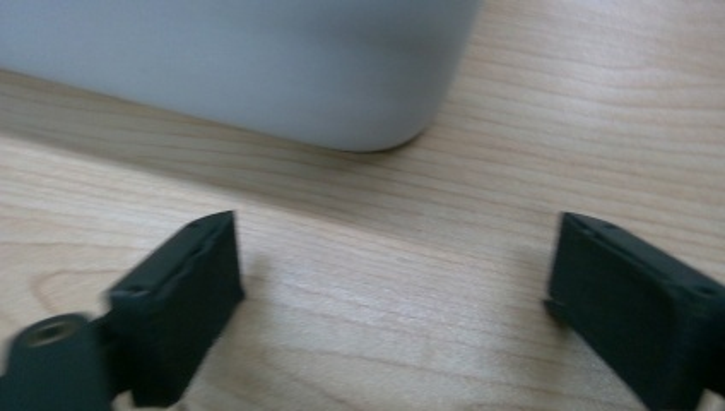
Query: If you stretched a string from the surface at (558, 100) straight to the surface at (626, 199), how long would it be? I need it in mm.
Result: ~42mm
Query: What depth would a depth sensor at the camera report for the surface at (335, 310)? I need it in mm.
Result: ~97mm
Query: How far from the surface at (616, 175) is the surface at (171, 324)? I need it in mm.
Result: ~128mm
